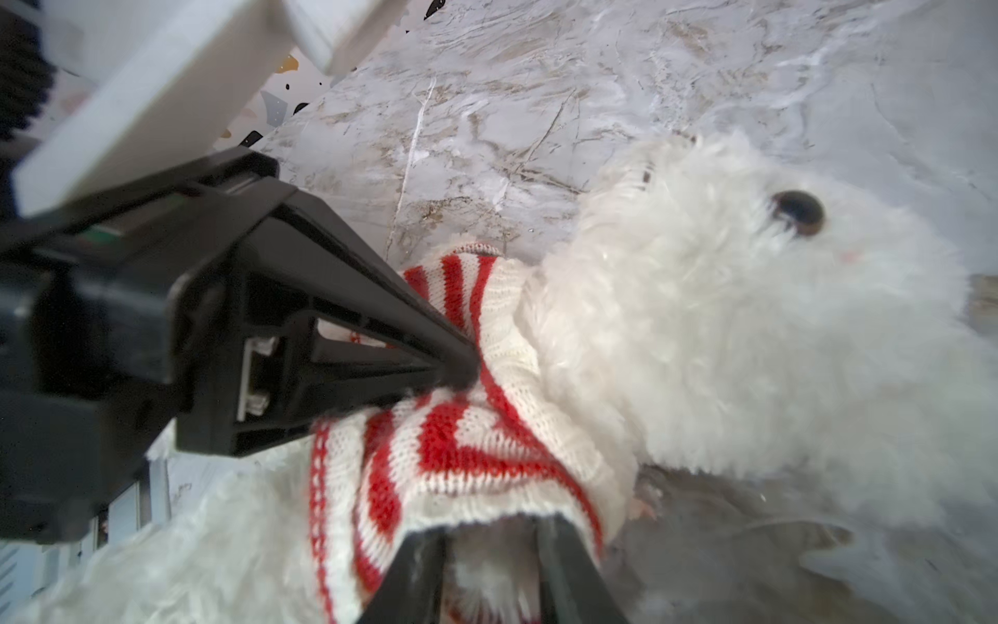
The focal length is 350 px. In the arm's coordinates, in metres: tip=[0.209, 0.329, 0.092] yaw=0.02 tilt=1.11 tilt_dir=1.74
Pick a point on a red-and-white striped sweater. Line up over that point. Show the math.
Red-and-white striped sweater: at (480, 456)
Going straight down, the gripper lands at: (487, 508)
Gap right in the image ≈ 0.002 m
Gap up in the image ≈ 0.009 m
Image right, in the arm's axes = (cos(yaw), sin(yaw)) = (cos(0.02), sin(0.02)) = (1.000, 0.020)
Image up, in the arm's axes = (-sin(yaw), cos(yaw)) = (-0.020, 1.000)
Move = gap right × image right + gap up × image up = 0.002 × (1.000, 0.020) + 0.009 × (-0.020, 1.000) = (0.002, 0.009) m
Target = tip + move = (0.209, 0.329) + (0.002, 0.009) = (0.211, 0.338) m
Length of the move = √(0.002² + 0.009²) = 0.009 m
Lined up before moving (within 0.02 m)? 0.009 < 0.02, so yes
